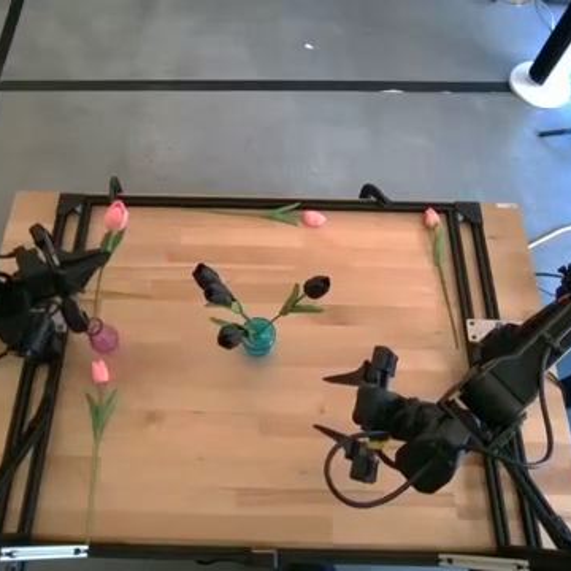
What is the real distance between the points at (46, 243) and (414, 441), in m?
0.62
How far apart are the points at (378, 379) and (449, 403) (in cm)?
11.1
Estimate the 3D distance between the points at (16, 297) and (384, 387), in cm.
55.9
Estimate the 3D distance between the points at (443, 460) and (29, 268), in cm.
59.4
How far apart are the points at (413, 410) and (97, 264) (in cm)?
51.7
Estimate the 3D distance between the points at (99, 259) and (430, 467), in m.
0.56
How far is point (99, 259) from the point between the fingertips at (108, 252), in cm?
2.0
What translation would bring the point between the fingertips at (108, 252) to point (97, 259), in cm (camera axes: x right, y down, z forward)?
-1.4, 1.1, -1.2
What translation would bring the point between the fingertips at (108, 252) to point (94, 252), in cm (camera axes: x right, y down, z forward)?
-2.0, 0.1, -0.9
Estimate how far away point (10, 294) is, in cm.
76.7
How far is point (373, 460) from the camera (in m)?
0.66
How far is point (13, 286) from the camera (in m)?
0.77
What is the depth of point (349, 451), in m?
0.67
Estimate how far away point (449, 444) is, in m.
0.54
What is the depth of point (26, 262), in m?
0.72
